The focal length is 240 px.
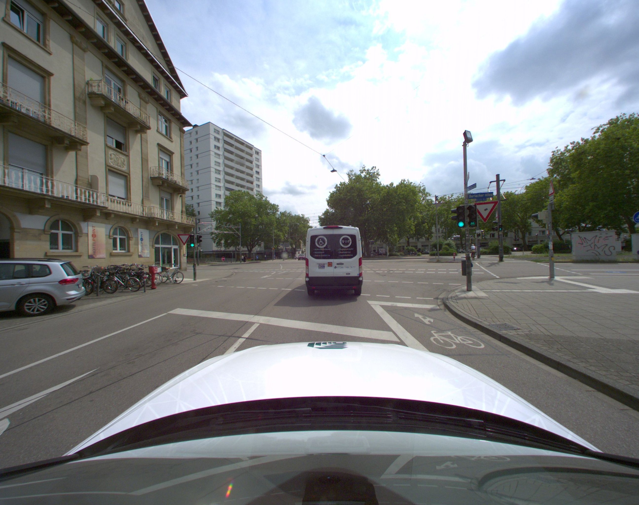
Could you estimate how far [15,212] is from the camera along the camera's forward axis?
11.2 meters

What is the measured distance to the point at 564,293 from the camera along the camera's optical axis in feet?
24.0

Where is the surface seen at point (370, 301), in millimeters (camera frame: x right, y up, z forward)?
(1483, -1573, 7621)

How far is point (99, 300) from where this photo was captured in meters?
9.21

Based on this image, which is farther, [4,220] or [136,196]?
[136,196]

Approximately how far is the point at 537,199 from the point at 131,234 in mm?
78419

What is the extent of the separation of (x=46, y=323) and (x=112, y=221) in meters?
12.9

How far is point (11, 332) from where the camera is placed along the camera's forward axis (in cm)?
569

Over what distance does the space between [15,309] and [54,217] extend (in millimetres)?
9033

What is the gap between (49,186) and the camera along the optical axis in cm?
1184

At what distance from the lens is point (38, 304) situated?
6951mm

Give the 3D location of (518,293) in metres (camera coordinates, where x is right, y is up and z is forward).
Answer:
(6.23, -1.35, 7.67)

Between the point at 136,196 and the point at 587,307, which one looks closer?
the point at 587,307

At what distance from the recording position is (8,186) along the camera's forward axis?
10353mm

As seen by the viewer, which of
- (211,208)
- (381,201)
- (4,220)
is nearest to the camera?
(4,220)

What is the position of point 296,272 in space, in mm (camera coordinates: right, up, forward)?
(-2229, -1677, 19167)

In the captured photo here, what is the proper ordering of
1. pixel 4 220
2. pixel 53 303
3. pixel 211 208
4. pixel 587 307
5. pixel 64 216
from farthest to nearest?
pixel 211 208 → pixel 64 216 → pixel 4 220 → pixel 53 303 → pixel 587 307

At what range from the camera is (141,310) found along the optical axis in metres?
7.43

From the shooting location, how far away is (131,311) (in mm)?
7276

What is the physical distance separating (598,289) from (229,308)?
11.6 m

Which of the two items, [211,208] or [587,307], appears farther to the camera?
[211,208]

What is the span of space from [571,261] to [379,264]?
46.8ft

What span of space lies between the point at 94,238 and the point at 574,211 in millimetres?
61997
